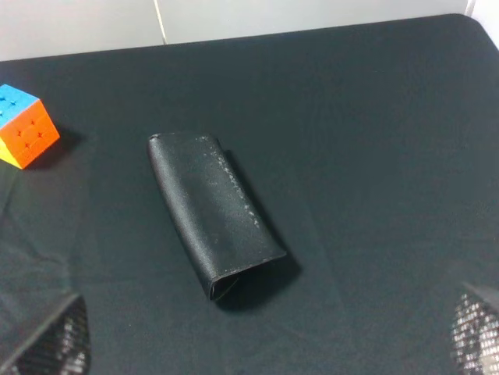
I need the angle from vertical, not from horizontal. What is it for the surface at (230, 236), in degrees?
approx. 76 deg
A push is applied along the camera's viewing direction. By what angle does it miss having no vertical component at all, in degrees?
approx. 48 deg
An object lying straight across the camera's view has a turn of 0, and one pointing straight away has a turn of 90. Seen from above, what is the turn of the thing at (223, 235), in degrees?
approx. 65 deg
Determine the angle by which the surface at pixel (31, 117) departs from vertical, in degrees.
approx. 1 deg
